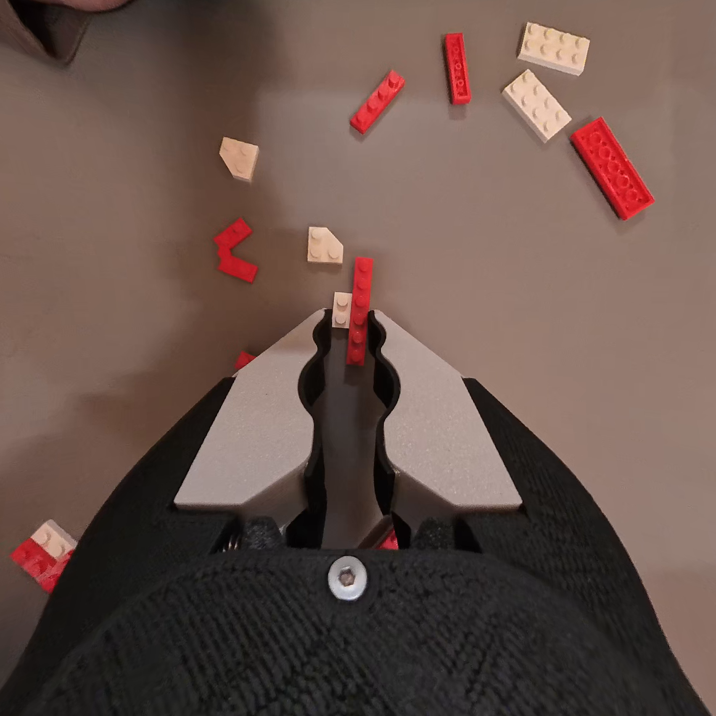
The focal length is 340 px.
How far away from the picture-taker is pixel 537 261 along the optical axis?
0.532ft

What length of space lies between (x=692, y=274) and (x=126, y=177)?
27.2 cm

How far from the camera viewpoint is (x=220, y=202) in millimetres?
150

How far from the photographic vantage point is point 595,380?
16.5 cm

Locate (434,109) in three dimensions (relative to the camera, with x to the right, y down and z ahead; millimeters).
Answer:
(36, -120, 158)

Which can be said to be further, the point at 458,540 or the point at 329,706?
the point at 458,540

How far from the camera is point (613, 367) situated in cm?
16.5

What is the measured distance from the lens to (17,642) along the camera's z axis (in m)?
0.145

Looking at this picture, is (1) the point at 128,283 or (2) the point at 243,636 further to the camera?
(1) the point at 128,283

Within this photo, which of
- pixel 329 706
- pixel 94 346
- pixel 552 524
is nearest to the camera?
pixel 329 706

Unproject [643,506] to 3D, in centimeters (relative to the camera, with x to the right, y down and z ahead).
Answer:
(13.5, 6.9, 16.7)

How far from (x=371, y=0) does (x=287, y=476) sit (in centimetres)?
21.5

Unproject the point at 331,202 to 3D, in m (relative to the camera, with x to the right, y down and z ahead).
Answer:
(-0.013, -0.073, 0.154)

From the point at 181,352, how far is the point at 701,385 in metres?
0.246

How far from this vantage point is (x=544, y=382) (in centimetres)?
16.3

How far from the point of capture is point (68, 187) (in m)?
0.145

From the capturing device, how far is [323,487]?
15.4cm

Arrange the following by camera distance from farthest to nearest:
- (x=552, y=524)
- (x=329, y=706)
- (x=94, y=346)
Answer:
(x=94, y=346)
(x=552, y=524)
(x=329, y=706)

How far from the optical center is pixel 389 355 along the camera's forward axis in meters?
0.105

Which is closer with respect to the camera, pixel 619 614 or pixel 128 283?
pixel 619 614

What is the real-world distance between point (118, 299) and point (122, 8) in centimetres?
13.5

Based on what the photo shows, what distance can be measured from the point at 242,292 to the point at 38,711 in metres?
0.133

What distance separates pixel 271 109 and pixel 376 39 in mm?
61
